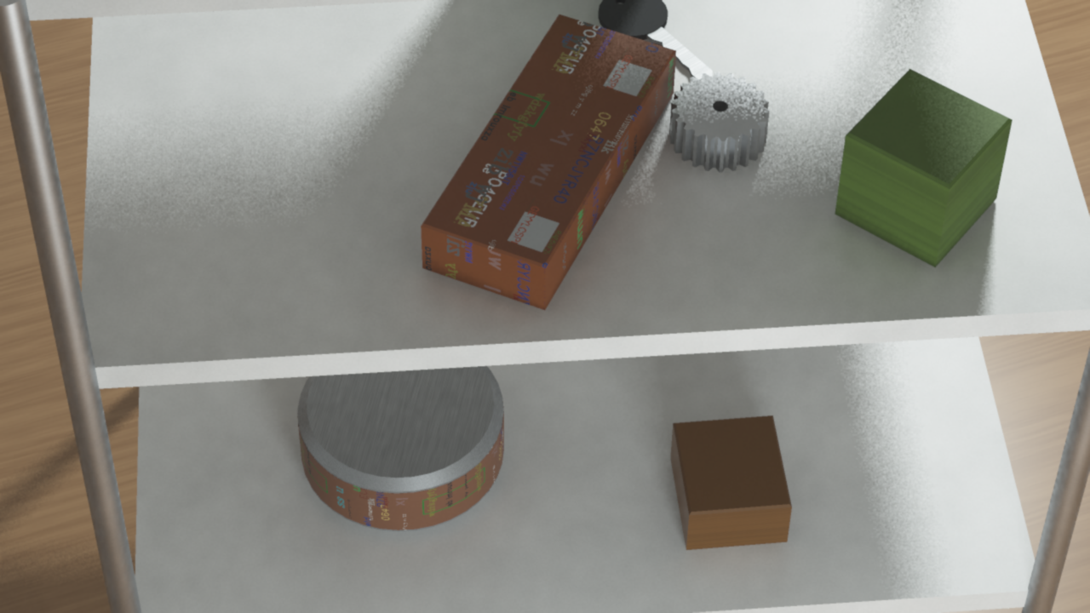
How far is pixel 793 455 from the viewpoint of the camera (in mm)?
1109

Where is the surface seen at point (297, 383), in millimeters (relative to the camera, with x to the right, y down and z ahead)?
(-107, 33, 1132)

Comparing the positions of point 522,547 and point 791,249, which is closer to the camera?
point 791,249

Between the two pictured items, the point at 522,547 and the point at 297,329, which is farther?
the point at 522,547

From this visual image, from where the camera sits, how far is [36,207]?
0.841 meters

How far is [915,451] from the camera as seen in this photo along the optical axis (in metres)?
1.111

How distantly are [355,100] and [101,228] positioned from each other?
0.111 meters

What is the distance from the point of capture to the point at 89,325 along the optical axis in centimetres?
92.3

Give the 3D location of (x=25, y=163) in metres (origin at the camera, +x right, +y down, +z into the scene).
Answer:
(-0.163, -0.045, 0.826)

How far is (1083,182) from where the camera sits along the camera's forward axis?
147.3 cm

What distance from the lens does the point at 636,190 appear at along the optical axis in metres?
0.969

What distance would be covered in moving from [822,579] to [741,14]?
0.231m

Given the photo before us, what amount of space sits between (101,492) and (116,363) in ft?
0.214

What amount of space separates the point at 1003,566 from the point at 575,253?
25.3cm

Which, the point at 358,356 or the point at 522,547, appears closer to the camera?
the point at 358,356

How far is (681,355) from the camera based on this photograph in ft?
3.755

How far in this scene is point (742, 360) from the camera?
45.00 inches
